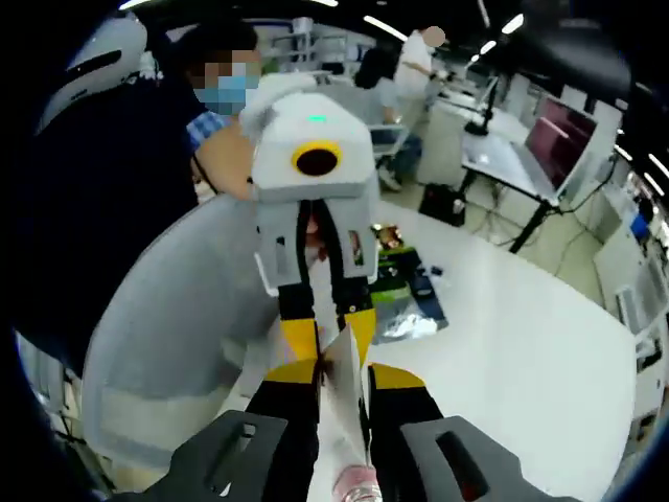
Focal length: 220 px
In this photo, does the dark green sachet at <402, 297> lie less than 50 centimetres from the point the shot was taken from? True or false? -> True.
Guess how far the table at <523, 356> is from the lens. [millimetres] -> The camera is 262 millimetres from the table at <523, 356>.
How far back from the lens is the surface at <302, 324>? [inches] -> That's 5.1 inches.
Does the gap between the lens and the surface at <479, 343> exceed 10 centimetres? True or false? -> True.
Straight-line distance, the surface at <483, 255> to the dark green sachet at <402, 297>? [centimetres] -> 21.5 centimetres
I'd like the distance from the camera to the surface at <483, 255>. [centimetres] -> It's roughly 39.1 centimetres from the lens.
